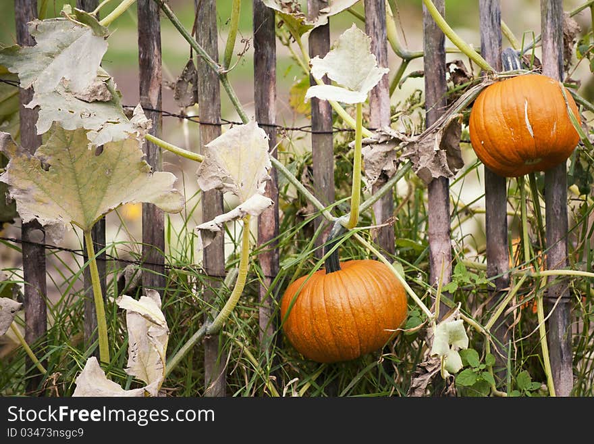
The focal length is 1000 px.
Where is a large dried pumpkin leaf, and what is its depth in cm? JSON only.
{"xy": [236, 174], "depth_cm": 150.8}
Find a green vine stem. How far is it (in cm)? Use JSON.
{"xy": [227, 306], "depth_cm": 158.4}
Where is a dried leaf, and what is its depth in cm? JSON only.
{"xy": [138, 352], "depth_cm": 148.8}
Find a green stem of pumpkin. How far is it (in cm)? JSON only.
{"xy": [98, 300], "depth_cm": 152.7}
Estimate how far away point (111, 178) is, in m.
1.51
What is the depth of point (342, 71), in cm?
149.2
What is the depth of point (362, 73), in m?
1.49
